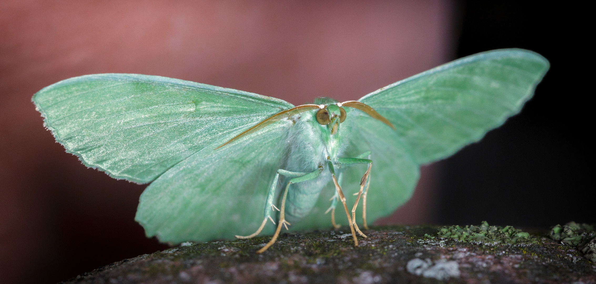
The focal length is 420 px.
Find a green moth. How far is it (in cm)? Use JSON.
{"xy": [279, 142], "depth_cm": 4.3}
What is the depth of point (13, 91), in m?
0.047
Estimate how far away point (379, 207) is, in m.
0.053
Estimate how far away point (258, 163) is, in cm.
4.3
